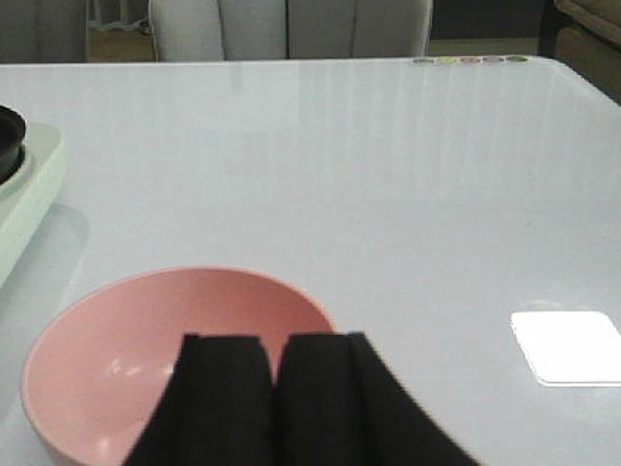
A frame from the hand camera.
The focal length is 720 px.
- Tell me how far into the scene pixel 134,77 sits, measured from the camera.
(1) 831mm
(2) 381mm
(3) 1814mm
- (1) 831mm
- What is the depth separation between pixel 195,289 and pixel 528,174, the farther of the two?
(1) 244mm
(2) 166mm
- (1) 244mm
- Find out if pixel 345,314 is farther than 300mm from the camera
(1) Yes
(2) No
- (1) Yes
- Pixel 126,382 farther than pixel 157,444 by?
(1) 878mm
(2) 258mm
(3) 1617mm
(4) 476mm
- (2) 258mm
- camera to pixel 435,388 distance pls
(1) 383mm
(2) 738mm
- (1) 383mm
